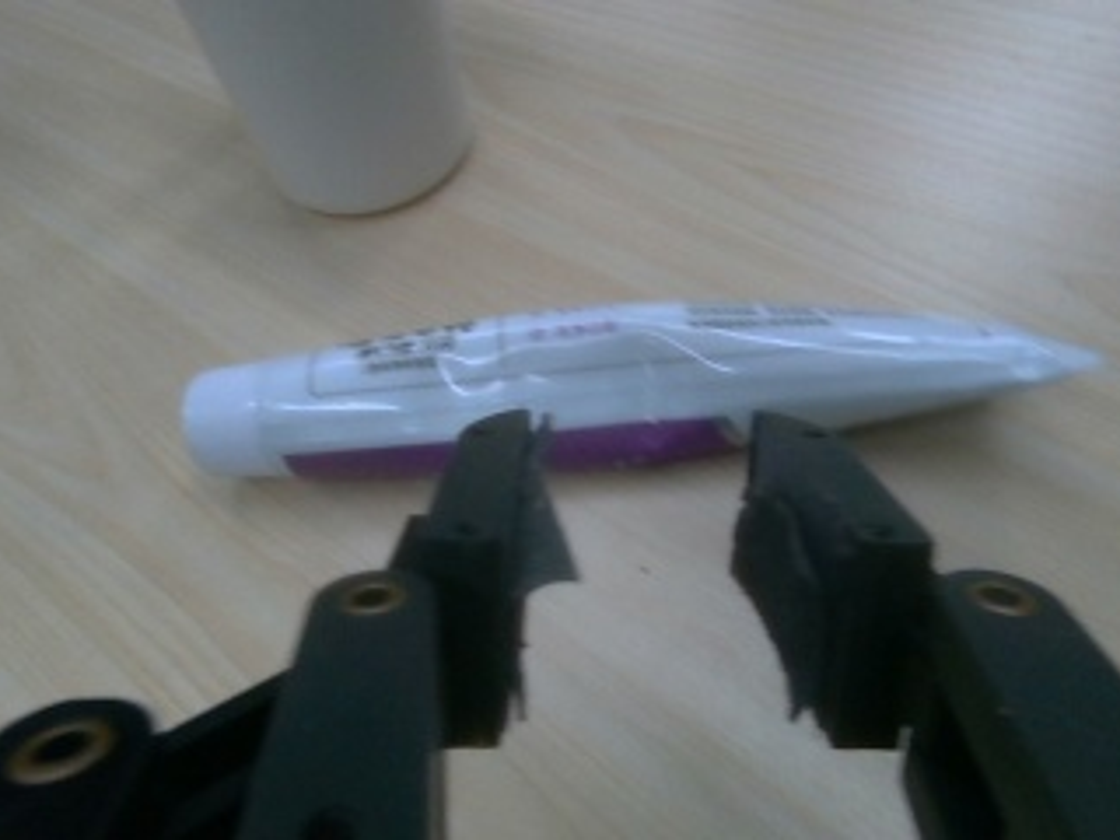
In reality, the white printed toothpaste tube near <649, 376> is 3.7 centimeters wide.
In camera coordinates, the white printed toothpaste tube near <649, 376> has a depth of 17.1 centimeters.
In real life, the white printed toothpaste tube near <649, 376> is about 19.9 centimeters long.
